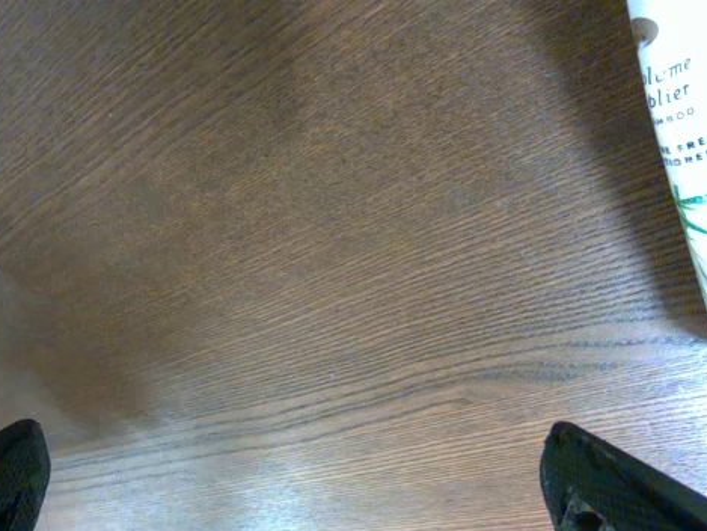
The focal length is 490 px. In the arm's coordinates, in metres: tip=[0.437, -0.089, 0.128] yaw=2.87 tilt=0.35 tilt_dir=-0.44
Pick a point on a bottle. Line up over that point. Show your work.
Bottle: pixel (706, 39)
Going straight down, the gripper lands at: (394, 245)
Offset right in the picture ≈ 0.076 m
Offset up in the picture ≈ 0.077 m
Picture right, in the arm's axes = (cos(yaw), sin(yaw)) = (cos(2.87), sin(2.87)) = (-0.963, 0.268)
Picture up, in the arm's axes = (-sin(yaw), cos(yaw)) = (-0.268, -0.963)
Move = offset right × picture right + offset up × picture up = 0.076 × (-0.963, 0.268) + 0.077 × (-0.268, -0.963) = (-0.094, -0.054) m
Goal = tip + move = (0.437, -0.089) + (-0.094, -0.054) = (0.343, -0.143) m
Length of the move = √((-0.094)² + (-0.054)²) = 0.108 m
Lined up before the move (within 0.02 m)? 0.108 ≥ 0.02, so no
